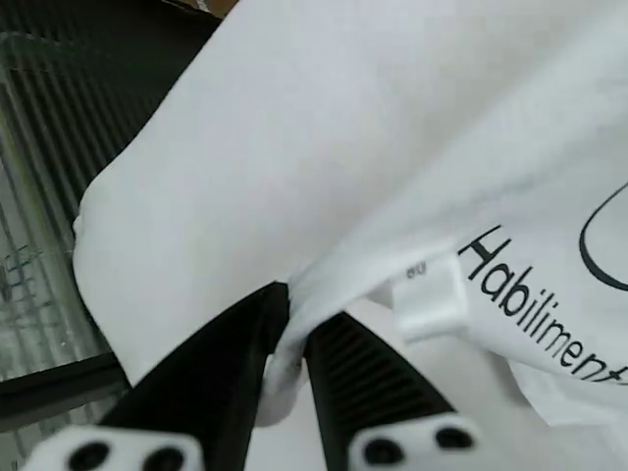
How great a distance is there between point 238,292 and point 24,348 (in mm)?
267

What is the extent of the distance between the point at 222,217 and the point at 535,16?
0.839ft

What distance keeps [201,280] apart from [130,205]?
0.106 m

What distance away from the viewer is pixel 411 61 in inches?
11.40

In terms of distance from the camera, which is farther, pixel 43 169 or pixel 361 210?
pixel 43 169

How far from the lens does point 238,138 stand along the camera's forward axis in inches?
14.02

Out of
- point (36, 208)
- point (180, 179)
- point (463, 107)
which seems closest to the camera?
point (463, 107)

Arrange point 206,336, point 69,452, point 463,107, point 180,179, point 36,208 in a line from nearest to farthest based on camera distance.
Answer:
point 69,452, point 206,336, point 463,107, point 180,179, point 36,208

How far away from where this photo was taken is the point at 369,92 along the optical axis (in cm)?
30.4

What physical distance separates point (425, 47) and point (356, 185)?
3.86 inches

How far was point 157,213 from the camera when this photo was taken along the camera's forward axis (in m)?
0.403

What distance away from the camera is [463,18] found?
27.4cm

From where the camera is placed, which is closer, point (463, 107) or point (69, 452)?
point (69, 452)

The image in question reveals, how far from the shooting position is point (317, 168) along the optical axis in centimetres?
32.5

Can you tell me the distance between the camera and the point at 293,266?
0.339 meters

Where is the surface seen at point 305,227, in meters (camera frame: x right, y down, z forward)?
(0.002, -0.002, 0.333)

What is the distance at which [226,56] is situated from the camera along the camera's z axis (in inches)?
14.05

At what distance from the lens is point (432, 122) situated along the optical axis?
0.286 metres

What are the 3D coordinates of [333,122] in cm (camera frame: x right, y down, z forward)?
(2.1, -7.7, 31.7)

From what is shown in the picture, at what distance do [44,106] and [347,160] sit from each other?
1.502 ft

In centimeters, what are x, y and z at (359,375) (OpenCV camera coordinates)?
(1.2, 3.2, 9.8)

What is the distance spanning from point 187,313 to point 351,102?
0.226 metres

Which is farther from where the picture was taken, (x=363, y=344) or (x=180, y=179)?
(x=180, y=179)
